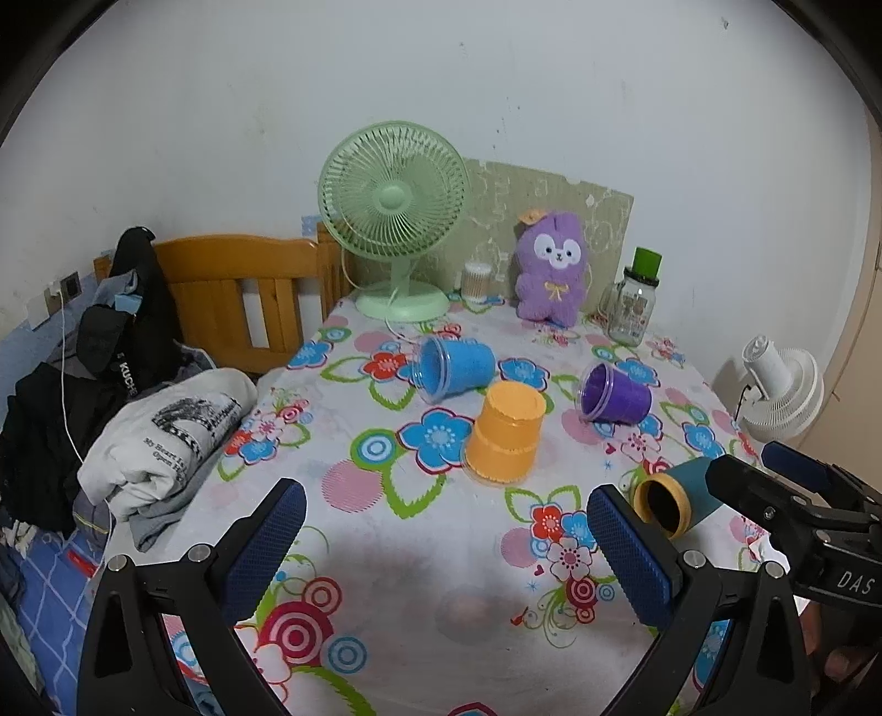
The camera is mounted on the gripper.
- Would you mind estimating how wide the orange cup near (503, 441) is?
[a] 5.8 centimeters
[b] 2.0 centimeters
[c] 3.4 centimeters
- a
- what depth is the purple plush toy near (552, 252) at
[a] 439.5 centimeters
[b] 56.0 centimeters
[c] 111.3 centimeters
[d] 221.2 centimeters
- b
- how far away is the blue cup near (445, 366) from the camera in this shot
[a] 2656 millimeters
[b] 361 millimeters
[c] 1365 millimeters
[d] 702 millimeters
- b
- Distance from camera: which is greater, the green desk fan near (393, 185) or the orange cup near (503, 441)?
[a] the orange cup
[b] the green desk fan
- b
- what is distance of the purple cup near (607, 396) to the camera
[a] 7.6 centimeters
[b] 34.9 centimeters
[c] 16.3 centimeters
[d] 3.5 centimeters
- b
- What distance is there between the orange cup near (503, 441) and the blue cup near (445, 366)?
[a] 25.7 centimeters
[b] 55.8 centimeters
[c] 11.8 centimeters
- c
